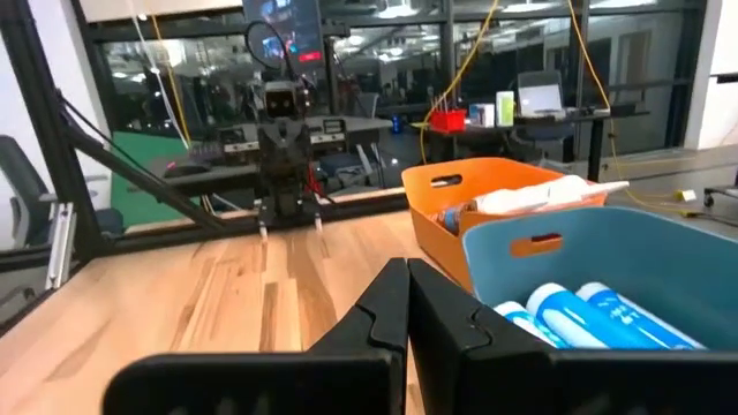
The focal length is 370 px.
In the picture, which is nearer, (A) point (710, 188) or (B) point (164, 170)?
(B) point (164, 170)

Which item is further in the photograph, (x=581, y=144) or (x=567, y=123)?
(x=581, y=144)

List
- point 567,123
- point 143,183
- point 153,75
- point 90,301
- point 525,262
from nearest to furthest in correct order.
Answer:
point 525,262 < point 90,301 < point 143,183 < point 567,123 < point 153,75

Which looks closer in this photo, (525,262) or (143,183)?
(525,262)

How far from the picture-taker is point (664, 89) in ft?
13.902

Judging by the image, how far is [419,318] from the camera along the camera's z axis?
83 millimetres

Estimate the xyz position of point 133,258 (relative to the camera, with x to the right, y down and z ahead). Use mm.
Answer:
(-438, 88, 664)

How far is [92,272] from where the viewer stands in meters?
0.616

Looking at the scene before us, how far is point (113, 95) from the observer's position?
310.1 cm

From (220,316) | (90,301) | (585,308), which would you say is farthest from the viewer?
(90,301)

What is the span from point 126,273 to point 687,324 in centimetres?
73.8

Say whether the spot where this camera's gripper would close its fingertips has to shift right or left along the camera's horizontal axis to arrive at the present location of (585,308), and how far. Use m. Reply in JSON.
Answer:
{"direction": "right", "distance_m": 0.171}

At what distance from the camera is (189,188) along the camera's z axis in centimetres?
103.2

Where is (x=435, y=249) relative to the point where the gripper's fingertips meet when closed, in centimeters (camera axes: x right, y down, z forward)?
(7.5, 3.9, 42.9)

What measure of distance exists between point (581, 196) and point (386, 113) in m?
3.294

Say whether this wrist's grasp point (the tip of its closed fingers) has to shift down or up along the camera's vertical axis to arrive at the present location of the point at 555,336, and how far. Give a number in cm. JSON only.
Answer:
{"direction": "down", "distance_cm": 8.8}

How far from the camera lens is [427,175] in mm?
635

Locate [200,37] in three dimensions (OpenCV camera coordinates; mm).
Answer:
(-1476, -1444, 3085)

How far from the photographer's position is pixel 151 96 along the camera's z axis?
3.154 metres

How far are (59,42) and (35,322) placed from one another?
318.2 cm

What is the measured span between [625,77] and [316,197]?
4.648 m

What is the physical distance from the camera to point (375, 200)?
2.755ft

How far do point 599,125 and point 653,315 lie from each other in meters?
3.323

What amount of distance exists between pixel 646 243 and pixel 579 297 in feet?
0.275

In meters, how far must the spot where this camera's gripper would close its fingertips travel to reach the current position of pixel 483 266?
0.270

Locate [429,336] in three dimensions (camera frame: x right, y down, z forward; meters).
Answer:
(0.011, 0.026, 0.076)

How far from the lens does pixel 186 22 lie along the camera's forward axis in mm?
3027
